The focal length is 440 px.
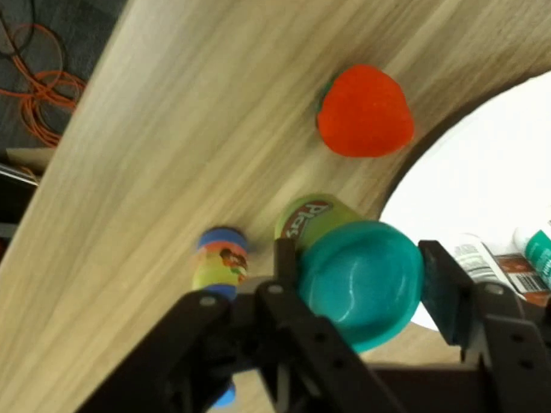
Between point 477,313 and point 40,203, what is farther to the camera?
point 40,203

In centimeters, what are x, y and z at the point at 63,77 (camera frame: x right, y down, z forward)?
(-60.4, -36.7, 126.3)

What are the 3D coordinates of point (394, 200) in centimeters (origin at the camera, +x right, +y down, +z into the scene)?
(6.9, -0.3, 25.7)

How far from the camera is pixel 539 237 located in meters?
0.286

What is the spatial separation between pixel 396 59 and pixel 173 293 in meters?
0.212

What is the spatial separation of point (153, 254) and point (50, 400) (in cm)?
19.5

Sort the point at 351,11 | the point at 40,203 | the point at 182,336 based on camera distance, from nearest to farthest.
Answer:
the point at 182,336 → the point at 351,11 → the point at 40,203

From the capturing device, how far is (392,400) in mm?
75

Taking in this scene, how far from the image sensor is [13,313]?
313mm

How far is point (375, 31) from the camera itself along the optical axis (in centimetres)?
22.0

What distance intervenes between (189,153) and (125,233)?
73 millimetres

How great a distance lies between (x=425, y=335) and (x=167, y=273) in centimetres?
22.1

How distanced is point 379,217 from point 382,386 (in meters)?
0.194

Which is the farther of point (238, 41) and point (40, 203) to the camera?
point (40, 203)

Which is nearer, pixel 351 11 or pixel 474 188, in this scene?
pixel 351 11

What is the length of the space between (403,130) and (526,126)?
10.2cm

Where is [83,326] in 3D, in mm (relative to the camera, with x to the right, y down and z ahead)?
(-142, 89, 328)

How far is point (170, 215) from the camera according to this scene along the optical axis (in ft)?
0.901

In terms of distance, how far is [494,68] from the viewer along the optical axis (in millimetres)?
237

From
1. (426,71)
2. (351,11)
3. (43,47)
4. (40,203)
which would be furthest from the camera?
(43,47)

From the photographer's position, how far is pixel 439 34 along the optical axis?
223 mm

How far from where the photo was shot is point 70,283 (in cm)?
30.2

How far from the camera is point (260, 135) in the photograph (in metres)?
0.248
